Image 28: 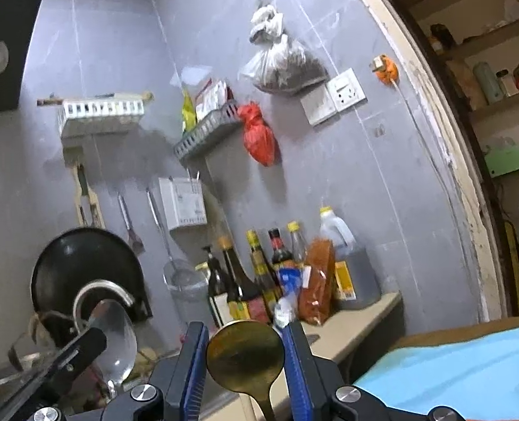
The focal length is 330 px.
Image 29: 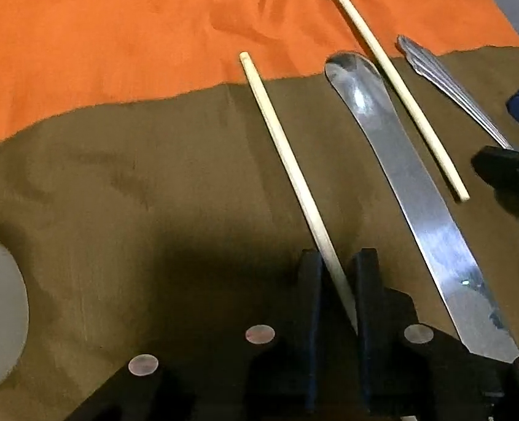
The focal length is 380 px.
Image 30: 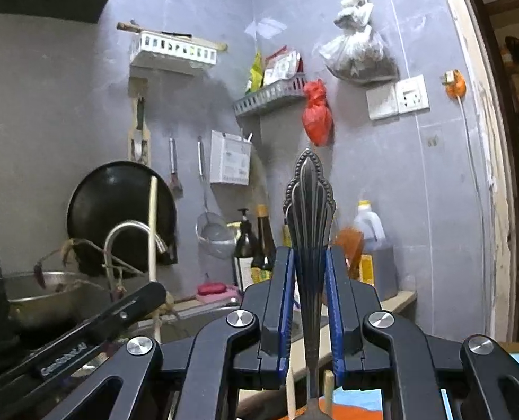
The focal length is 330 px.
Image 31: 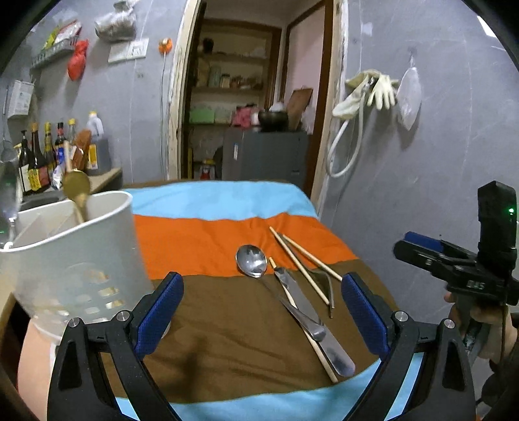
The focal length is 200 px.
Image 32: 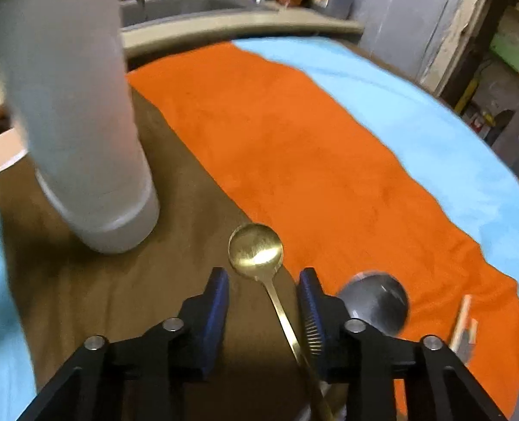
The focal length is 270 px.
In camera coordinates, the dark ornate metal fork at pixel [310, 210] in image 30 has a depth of 12.3 centimeters.
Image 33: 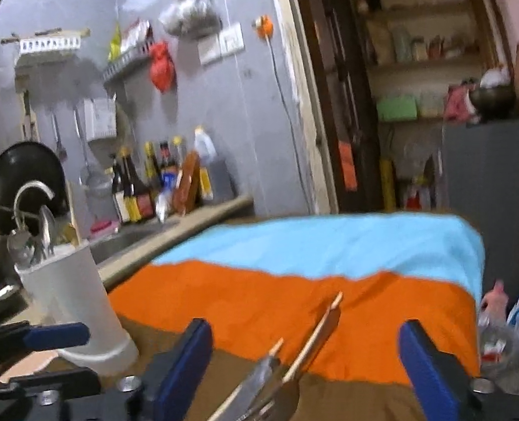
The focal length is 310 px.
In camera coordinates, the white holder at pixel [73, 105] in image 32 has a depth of 6.0 centimeters.
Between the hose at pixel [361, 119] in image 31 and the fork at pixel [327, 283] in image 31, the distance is 76.4 centimeters.
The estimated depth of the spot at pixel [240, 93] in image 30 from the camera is 110.6 centimeters.
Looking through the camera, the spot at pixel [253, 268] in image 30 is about 88.8 centimeters away.
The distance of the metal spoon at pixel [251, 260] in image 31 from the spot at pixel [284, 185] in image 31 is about 31.7 centimeters.
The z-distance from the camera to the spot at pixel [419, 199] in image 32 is 18.5 centimeters.
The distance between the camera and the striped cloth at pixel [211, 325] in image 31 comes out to 17.0 centimeters.
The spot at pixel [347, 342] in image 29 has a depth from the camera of 11.5 centimeters.
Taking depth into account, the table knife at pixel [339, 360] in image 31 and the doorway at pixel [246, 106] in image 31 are 202.0 centimeters apart.
